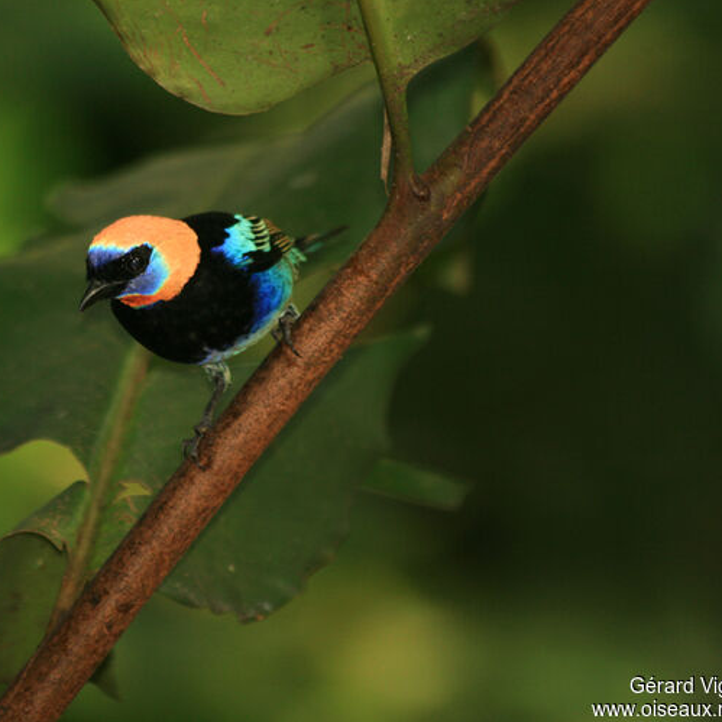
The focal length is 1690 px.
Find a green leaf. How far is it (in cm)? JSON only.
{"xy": [132, 397], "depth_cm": 51.8}
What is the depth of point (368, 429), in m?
0.519
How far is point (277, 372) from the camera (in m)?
0.399
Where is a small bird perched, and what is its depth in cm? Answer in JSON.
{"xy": [198, 287], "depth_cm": 46.5}
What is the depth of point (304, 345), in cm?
39.7
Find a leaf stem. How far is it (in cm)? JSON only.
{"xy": [100, 478], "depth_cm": 48.4}
